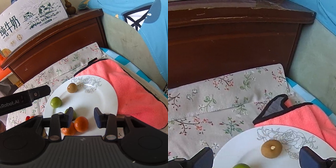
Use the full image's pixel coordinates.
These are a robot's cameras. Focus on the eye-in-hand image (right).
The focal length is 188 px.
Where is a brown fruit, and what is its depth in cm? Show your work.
Location: (271, 148)
Opposite edges: (264, 156), (279, 141)
Apparent size = sqrt((279 - 264)^2 + (156 - 141)^2) = 21 px
True size ≈ 3.1 cm
Distance = focal length * true size / apparent size = 188 * 3.1 / 21 = 27.8 cm
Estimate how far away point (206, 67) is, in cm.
34.2
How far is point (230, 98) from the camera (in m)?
0.350
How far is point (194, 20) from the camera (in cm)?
25.6
